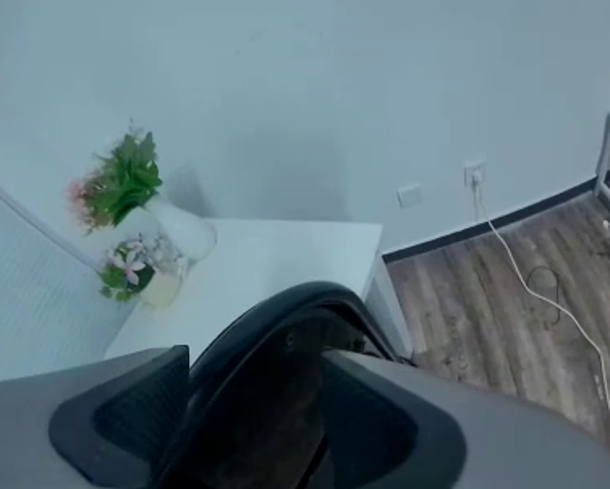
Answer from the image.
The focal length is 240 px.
<question>How far does the spot at (444, 123) lie from the point of view of this shot?</question>
<answer>The spot at (444, 123) is at a depth of 0.682 metres.</answer>
<question>Which one's nearer, the spot at (442, 91) or the spot at (392, 18)?</question>
<answer>Of the spot at (392, 18) and the spot at (442, 91), the one nearer the lens is the spot at (392, 18).</answer>
<question>Depth reading at the spot at (237, 15)?</question>
<answer>Relative to the camera, the spot at (237, 15) sits at a depth of 0.437 metres.</answer>
<question>Work out how far the spot at (437, 94) is from the camera's viewpoint.</question>
<answer>Judging by eye, the spot at (437, 94) is 0.614 metres from the camera.</answer>
<question>What depth would a depth sensor at the camera report for the spot at (473, 136)?</question>
<answer>Along the camera's viewing axis, the spot at (473, 136) is 0.711 metres out.</answer>
